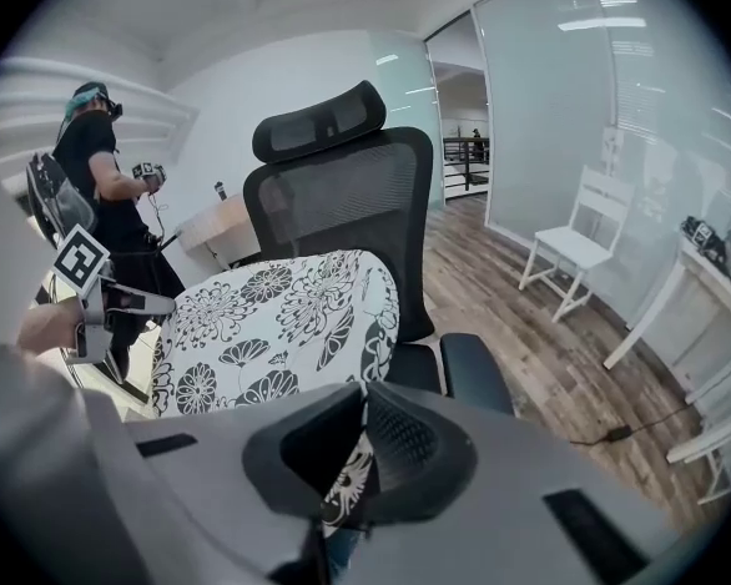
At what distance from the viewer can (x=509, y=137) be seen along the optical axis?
1.133 m

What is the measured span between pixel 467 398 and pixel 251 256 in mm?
2668

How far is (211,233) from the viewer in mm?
1490

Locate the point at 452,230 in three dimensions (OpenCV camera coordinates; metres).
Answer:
(0.964, -0.692, 1.935)

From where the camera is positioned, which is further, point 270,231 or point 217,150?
point 217,150

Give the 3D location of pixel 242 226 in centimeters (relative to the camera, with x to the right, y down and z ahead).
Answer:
(-145.6, -78.3, 193.6)

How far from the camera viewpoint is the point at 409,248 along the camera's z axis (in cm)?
43.1

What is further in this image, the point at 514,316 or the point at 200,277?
the point at 200,277

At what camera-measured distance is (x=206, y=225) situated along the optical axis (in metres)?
1.458

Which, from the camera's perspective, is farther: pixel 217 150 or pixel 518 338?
pixel 217 150

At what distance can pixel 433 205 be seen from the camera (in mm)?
2525

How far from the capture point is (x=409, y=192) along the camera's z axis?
39.2 cm

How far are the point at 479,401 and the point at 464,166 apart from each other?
12.085 ft

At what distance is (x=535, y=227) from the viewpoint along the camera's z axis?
4.218 ft

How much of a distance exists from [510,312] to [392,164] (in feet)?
3.725

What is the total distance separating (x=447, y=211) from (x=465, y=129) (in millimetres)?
1524

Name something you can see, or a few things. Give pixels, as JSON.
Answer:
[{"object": "cushion", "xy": [273, 324]}]

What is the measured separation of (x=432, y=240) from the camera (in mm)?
1856
